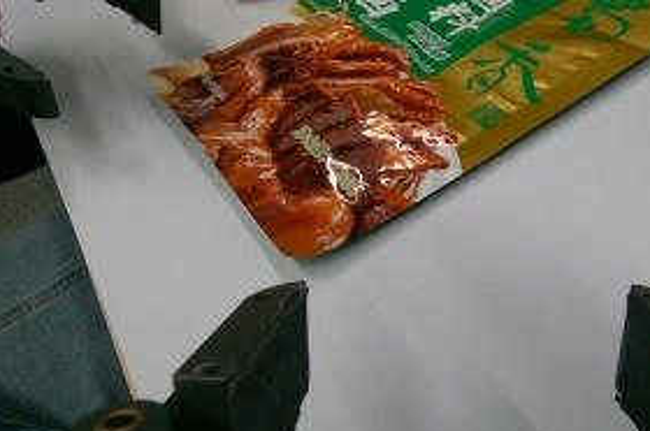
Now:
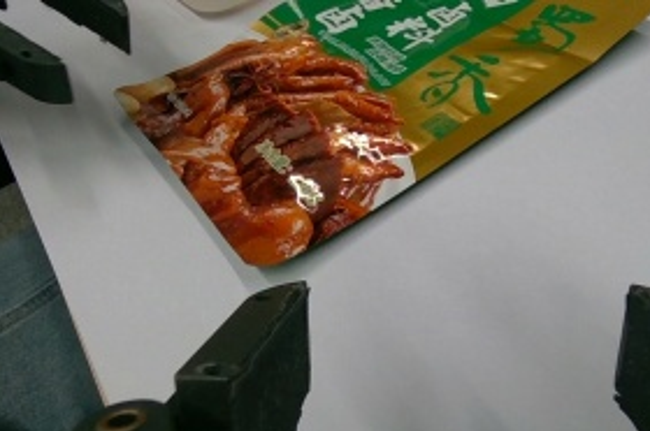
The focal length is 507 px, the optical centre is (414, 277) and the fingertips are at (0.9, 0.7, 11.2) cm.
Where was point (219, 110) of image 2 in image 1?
[255, 93]
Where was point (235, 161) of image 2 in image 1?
[272, 147]
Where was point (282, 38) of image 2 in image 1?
[320, 21]
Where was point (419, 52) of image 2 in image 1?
[463, 38]
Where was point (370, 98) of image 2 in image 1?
[412, 85]
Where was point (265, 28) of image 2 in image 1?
[304, 12]
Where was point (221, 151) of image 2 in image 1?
[257, 137]
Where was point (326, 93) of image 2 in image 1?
[367, 79]
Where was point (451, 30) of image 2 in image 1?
[496, 16]
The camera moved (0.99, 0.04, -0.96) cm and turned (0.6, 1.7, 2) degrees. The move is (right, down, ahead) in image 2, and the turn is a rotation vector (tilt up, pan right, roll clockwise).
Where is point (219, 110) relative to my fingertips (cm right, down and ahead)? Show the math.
Match in image 1: (255, 93)
Lens distortion: small
Corrected for the turn = (255, 93) rotated by (-0.6, -1.7, -2) degrees = (233, 103)
Shift in x = 233 − 219 = 14 px
Pixels from centre = 233 − 414 = -181 px
Depth = (focal length × move right − pixels from centre × move ahead) / shift = (507 × 0.99 − (-181) × (-0.96)) / 14 = (501.93 − 173.76) / 14 = 328.17 / 14 = 23.4 cm
Right of the camera = (x − centre x) × depth / focal length = (219 − 414) × 23.4 / 507 = -9.0 cm
Down from the camera = (y − centre y) × depth / focal length = (110 − 277) × 23.4 / 507 = -7.7 cm
Offset = (right, down, depth) − fingertips = (-9.0, -7.7, 23.4) − (0.9, 0.7, 11.2) = (-9.9, -8.4, 12.2) cm
Between the fingers? no
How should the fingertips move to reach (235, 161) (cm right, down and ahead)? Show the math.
Match in image 1: (272, 147)
Lens distortion: small
Corrected for the turn = (272, 147) rotated by (-0.6, -1.7, -2) degrees = (252, 157)
Shift in x = 252 − 235 = 17 px
Pixels from centre = 252 − 414 = -162 px
Depth = (focal length × move right − pixels from centre × move ahead) / shift = (507 × 0.99 − (-162) × (-0.96)) / 17 = (501.93 − 155.52) / 17 = 346.41 / 17 = 20.4 cm
Right of the camera = (x − centre x) × depth / focal length = (235 − 414) × 20.4 / 507 = -7.2 cm
Down from the camera = (y − centre y) × depth / focal length = (161 − 277) × 20.4 / 507 = -4.7 cm
Offset = (right, down, depth) − fingertips = (-7.2, -4.7, 20.4) − (0.9, 0.7, 11.2) = (-8.1, -5.4, 9.2) cm
Between the fingers? no
